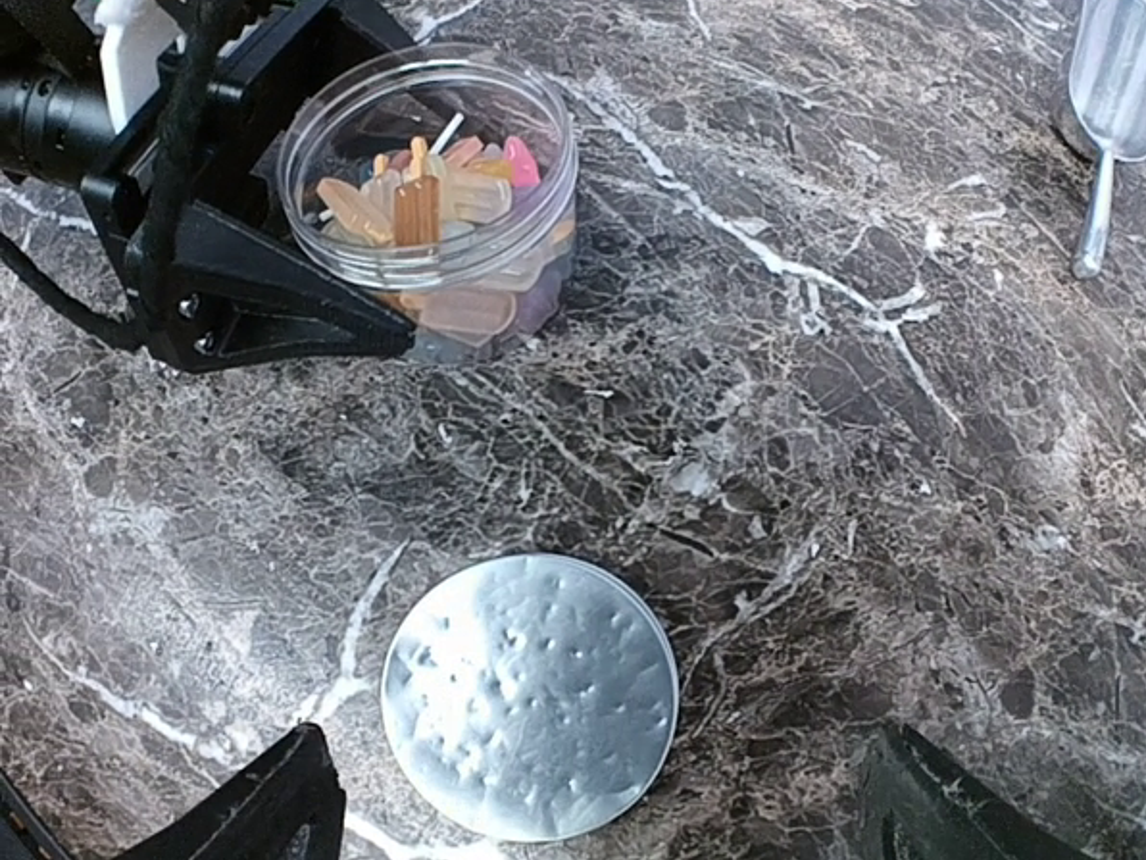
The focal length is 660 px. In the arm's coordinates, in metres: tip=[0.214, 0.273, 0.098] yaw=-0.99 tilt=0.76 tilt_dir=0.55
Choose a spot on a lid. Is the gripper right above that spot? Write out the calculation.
Lid: pixel (529, 693)
Where the gripper would land: (592, 715)
Gap right in the image ≈ -0.018 m
Gap up in the image ≈ 0.006 m
Image right, in the arm's axes = (cos(yaw), sin(yaw)) = (cos(-0.99), sin(-0.99)) = (0.549, -0.836)
Image up, in the arm's axes = (-sin(yaw), cos(yaw)) = (0.836, 0.549)
Move = gap right * image right + gap up * image up = -0.018 * (0.549, -0.836) + 0.006 * (0.836, 0.549) = (-0.005, 0.018) m
Target = tip + move = (0.214, 0.273) + (-0.005, 0.018) = (0.209, 0.291) m
Distance to move = sqrt((-0.005)^2 + 0.018^2) = 0.019 m
Lined up (within 0.02 m)? 0.019 < 0.02, so yes
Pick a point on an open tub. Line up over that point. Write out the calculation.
Open tub: pixel (504, 279)
Where the gripper would land: (592, 715)
Gap right in the image ≈ -0.024 m
Gap up in the image ≈ 0.114 m
Image right, in the arm's axes = (cos(yaw), sin(yaw)) = (cos(-0.99), sin(-0.99)) = (0.549, -0.836)
Image up, in the arm's axes = (-sin(yaw), cos(yaw)) = (0.836, 0.549)
Move = gap right * image right + gap up * image up = -0.024 * (0.549, -0.836) + 0.114 * (0.836, 0.549) = (0.082, 0.083) m
Target = tip + move = (0.214, 0.273) + (0.082, 0.083) = (0.296, 0.356) m
Distance to move = sqrt(0.082^2 + 0.083^2) = 0.117 m
Lined up to begin with (within 0.02 m)? 0.117 >= 0.02, so no
